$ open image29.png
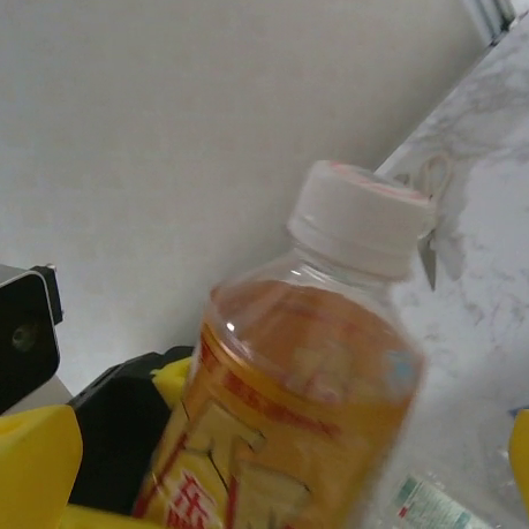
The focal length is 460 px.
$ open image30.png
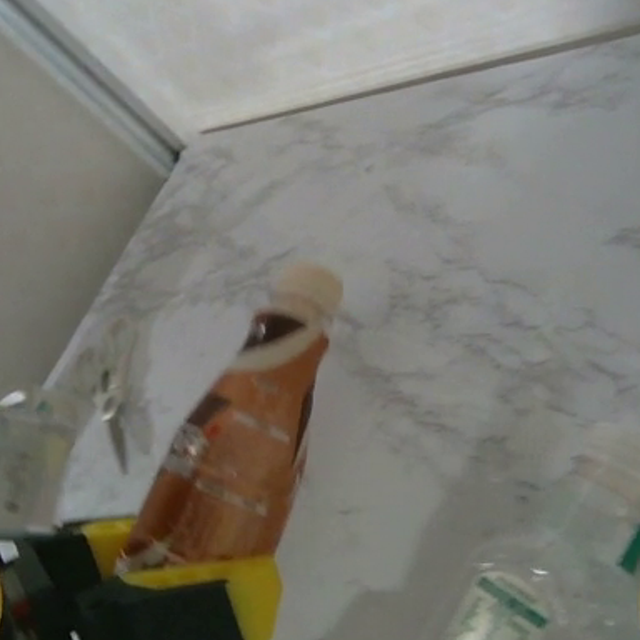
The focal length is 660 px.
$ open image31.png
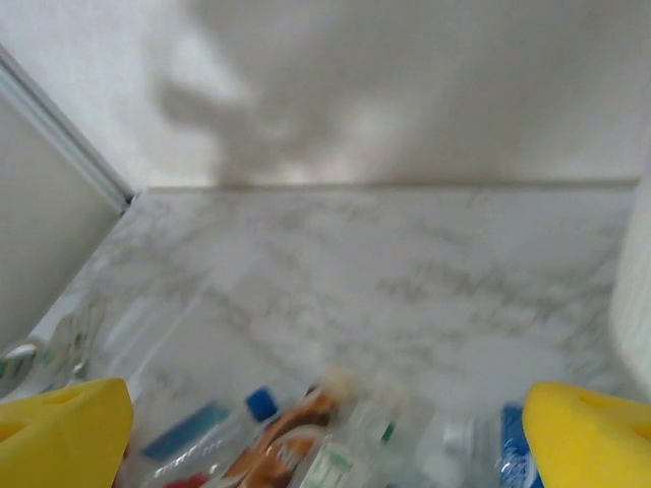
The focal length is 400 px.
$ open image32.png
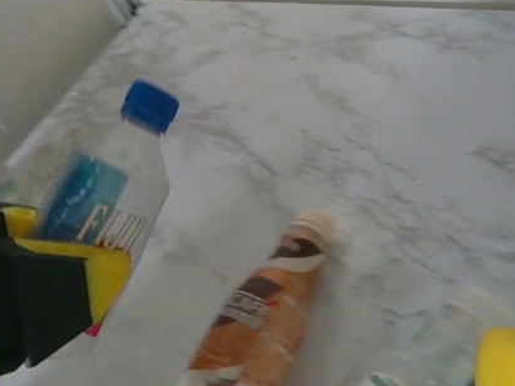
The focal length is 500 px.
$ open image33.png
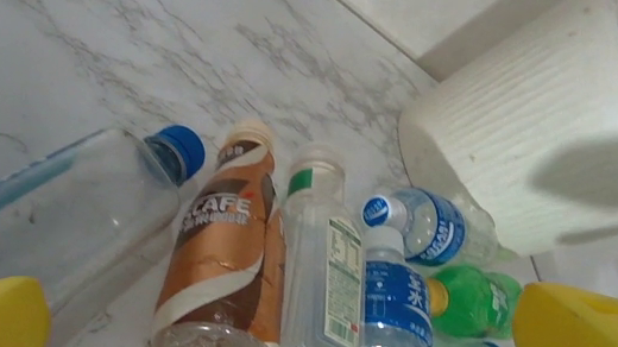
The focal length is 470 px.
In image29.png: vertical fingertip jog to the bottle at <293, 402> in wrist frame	5 millimeters up
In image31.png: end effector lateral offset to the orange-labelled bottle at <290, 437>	33 millimeters to the left
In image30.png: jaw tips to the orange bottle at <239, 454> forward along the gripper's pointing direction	148 millimeters
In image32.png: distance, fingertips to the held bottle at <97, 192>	191 millimeters
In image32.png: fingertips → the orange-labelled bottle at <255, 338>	232 millimeters
